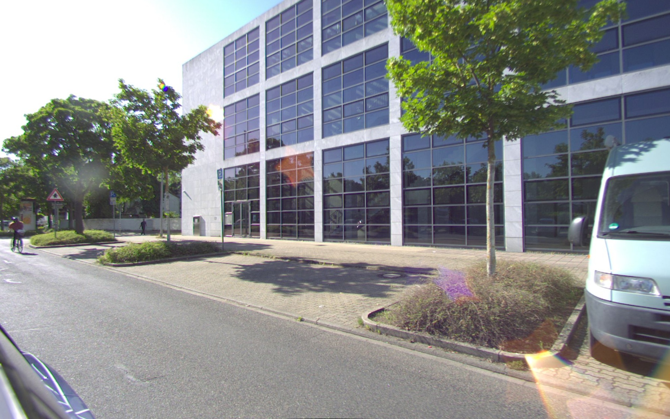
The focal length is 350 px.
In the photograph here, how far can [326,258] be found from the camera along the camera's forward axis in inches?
498

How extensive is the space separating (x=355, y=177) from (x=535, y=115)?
13.0 metres

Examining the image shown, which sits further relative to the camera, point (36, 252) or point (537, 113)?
point (36, 252)

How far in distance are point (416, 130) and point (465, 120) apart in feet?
3.20

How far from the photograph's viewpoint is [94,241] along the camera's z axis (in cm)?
2203

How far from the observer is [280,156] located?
22.8 meters

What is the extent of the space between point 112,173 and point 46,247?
6127mm

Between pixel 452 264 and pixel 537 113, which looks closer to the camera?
pixel 537 113

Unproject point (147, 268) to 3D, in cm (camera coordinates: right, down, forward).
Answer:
(-598, 193, 1142)

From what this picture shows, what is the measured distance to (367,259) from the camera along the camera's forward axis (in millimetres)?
12144

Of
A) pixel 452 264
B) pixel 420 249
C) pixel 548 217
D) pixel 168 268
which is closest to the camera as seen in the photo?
pixel 452 264

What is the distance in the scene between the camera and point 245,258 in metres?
13.5

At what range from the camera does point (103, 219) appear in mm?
48087

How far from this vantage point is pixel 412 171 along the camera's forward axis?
16509 mm

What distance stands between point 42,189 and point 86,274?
34649mm

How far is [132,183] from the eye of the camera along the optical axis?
2256cm

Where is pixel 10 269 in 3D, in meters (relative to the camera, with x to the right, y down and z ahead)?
(-10.61, 1.96, 11.57)

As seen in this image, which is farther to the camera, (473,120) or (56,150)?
(56,150)

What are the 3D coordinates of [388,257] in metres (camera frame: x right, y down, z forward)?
(2.15, 1.73, 12.62)

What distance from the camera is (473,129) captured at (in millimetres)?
5687

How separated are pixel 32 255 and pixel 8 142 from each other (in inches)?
301

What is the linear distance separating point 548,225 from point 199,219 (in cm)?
2515

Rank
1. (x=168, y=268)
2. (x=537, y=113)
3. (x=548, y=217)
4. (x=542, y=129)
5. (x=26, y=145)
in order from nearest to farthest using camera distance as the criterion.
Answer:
1. (x=537, y=113)
2. (x=542, y=129)
3. (x=168, y=268)
4. (x=548, y=217)
5. (x=26, y=145)
